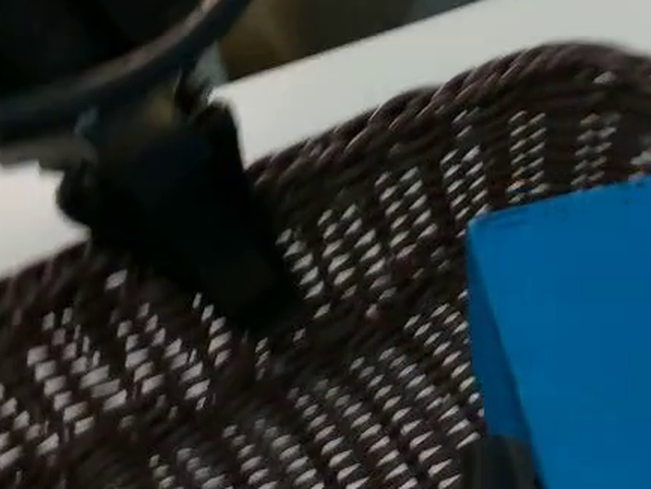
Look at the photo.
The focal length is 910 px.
Input: Pixel x=302, y=358 or pixel x=260, y=116, which one's closer?
Output: Pixel x=302, y=358
Input: What is the depth value of pixel x=205, y=390? Roughly is fine.
Output: About 0.40 m
Input: Please report how much more distance separates the camera from pixel x=154, y=170 than from pixel x=558, y=313. Roughly is fine.
Output: About 0.14 m
Input: What's the depth to pixel x=163, y=176? Roughly is fine.
Output: About 0.24 m
Input: Give the depth of pixel x=578, y=399 relative to the camera. Roughly is fine.
Output: About 0.10 m
